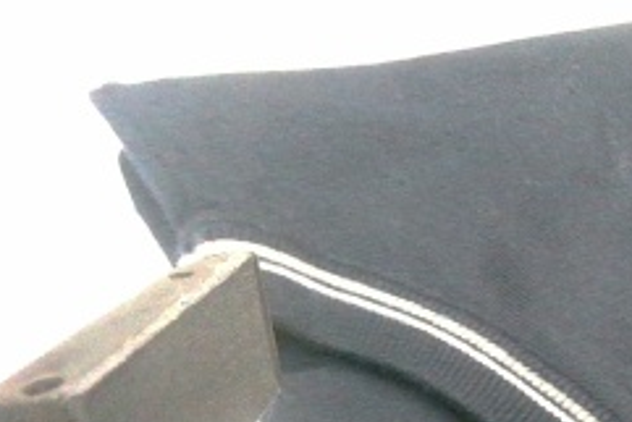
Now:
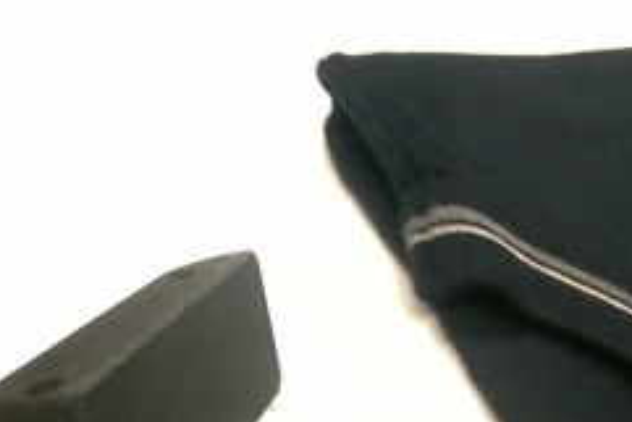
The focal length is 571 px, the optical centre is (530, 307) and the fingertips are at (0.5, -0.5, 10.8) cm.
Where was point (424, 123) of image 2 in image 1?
[198, 151]
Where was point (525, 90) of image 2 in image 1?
[339, 103]
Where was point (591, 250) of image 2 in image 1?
[400, 268]
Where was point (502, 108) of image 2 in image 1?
[306, 126]
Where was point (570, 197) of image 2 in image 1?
[381, 214]
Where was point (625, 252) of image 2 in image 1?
[439, 267]
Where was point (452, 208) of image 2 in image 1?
[220, 243]
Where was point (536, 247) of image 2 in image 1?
[331, 272]
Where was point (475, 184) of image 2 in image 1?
[258, 212]
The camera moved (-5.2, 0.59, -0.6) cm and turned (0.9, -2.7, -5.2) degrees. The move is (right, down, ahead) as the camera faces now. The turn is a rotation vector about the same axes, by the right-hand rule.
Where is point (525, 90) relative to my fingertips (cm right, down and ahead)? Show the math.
Same point in image 1: (339, 103)
Lens distortion: small
Without the rotation = (339, 103) rotated by (-0.9, 2.7, 5.2) degrees = (388, 101)
Shift in x = 388 − 525 = -137 px
Pixels from centre = 388 − 530 = -142 px
Depth = (focal length × move right − pixels from centre × move ahead) ÷ shift = (571 × (-5.2) − (-142) × (-0.6)) ÷ (-137) = (-2969.2 − 85.2) ÷ (-137) = -3054.4 ÷ (-137) = 22.3 cm
Right of the camera = (x − centre x) × depth ÷ focal length = (525 − 530) × 22.3 ÷ 571 = -0.2 cm
Down from the camera = (y − centre y) × depth ÷ focal length = (90 − 307) × 22.3 ÷ 571 = -8.5 cm
From the fingertips = (right, down, depth) − fingertips = (-0.2, -8.5, 22.3) − (0.5, -0.5, 10.8) = (-0.7, -8.0, 11.5) cm
Would the fingertips close on that exact spot? no
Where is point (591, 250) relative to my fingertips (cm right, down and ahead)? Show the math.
Same point in image 1: (400, 268)
Lens distortion: small
Without the rotation = (400, 268) rotated by (-0.9, 2.7, 5.2) degrees = (432, 267)
Shift in x = 432 − 591 = -159 px
Pixels from centre = 432 − 530 = -98 px
Depth = (focal length × move right − pixels from centre × move ahead) ÷ shift = (571 × (-5.2) − (-98) × (-0.6)) ÷ (-159) = (-2969.2 − 58.8) ÷ (-159) = -3028 ÷ (-159) = 19.0 cm
Right of the camera = (x − centre x) × depth ÷ focal length = (591 − 530) × 19.0 ÷ 571 = 2.0 cm
Down from the camera = (y − centre y) × depth ÷ focal length = (250 − 307) × 19.0 ÷ 571 = -1.9 cm
From the fingertips = (right, down, depth) − fingertips = (2.0, -1.9, 19.0) − (0.5, -0.5, 10.8) = (1.5, -1.4, 8.2) cm
Would the fingertips close on that exact spot? no
